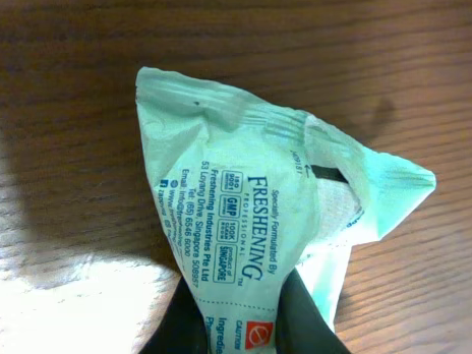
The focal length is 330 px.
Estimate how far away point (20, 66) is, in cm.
7.0
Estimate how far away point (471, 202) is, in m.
0.135
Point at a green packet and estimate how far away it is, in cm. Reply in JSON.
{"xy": [276, 194], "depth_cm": 7.6}
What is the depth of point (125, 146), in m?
0.083
